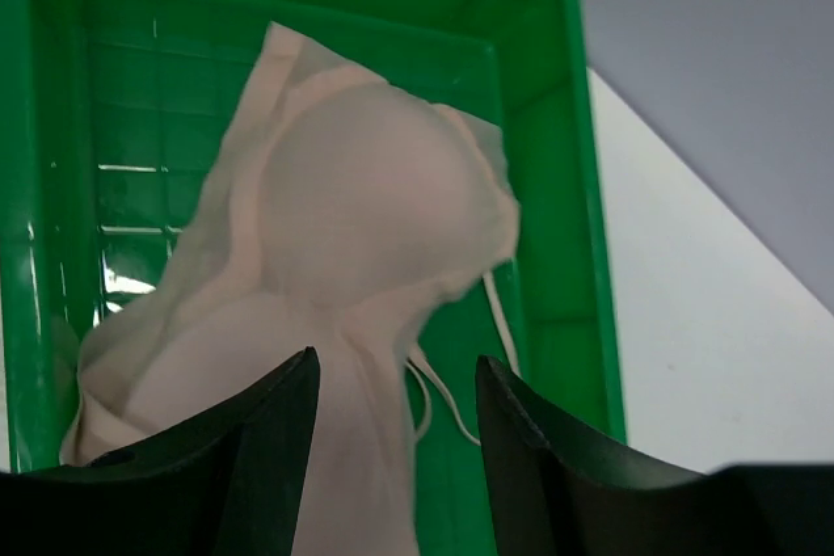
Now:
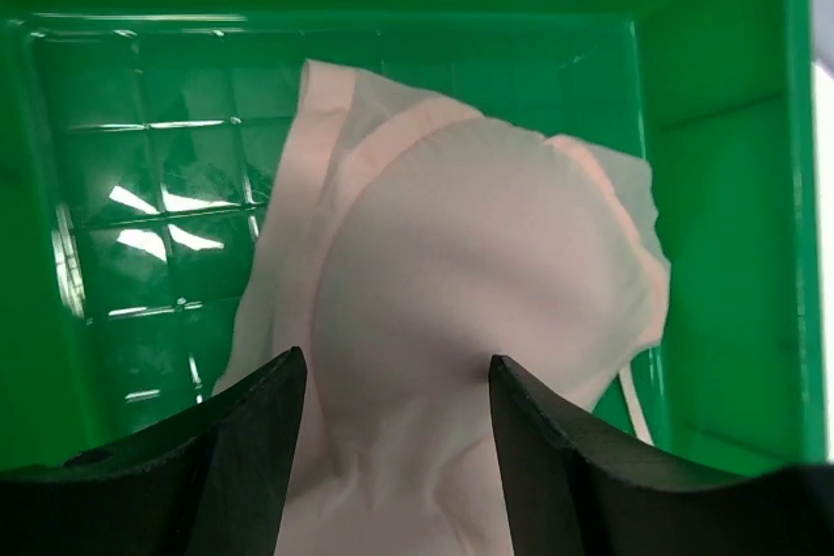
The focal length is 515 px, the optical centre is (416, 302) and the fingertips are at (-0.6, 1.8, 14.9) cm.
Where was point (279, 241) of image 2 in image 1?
[240, 140]
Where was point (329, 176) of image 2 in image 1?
[279, 101]
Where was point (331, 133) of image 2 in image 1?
[283, 72]
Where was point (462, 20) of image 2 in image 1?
[377, 23]
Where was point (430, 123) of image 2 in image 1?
[351, 80]
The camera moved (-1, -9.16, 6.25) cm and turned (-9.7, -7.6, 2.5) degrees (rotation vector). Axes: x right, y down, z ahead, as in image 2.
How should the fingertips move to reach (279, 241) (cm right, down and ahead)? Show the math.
In image 1: (240, 140)
Lens distortion: small
With the camera's turn undone = (240, 140) rotated by (9.7, 7.6, -2.5) degrees = (295, 53)
Shift in y = 53 − 241 = -188 px
Pixels from centre = 53 − 302 = -249 px
Depth = (focal length × move down − pixels from centre × move ahead) / shift = (515 × (-9.16) − (-249) × 6.25) / (-188) = (-4717.4 − (-1556.25)) / (-188) = -3161.15 / (-188) = 16.8 cm
Right of the camera = (x − centre x) × depth / focal length = (279 − 416) × 16.8 / 515 = -4.5 cm
Down from the camera = (y − centre y) × depth / focal length = (241 − 302) × 16.8 / 515 = -2.0 cm
Offset = (right, down, depth) − fingertips = (-4.5, -2.0, 16.8) − (-0.6, 1.8, 14.9) = (-3.9, -3.8, 1.9) cm
Would closing now pinch that exact spot? no
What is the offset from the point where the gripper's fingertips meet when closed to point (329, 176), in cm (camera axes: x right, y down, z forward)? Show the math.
In image 1: (279, 101)
Lens distortion: small
With the camera's turn undone = (279, 101) rotated by (9.7, 7.6, -2.5) degrees = (331, 5)
Shift in y = 5 − 176 = -171 px
Pixels from centre = 5 − 302 = -297 px
Depth = (focal length × move down − pixels from centre × move ahead) / shift = (515 × (-9.16) − (-297) × 6.25) / (-171) = (-4717.4 − (-1856.25)) / (-171) = -2861.15 / (-171) = 16.7 cm
Right of the camera = (x − centre x) × depth / focal length = (329 − 416) × 16.7 / 515 = -2.8 cm
Down from the camera = (y − centre y) × depth / focal length = (176 − 302) × 16.7 / 515 = -4.1 cm
Offset = (right, down, depth) − fingertips = (-2.8, -4.1, 16.7) − (-0.6, 1.8, 14.9) = (-2.2, -5.9, 1.8) cm
Would closing now pinch that exact spot? no
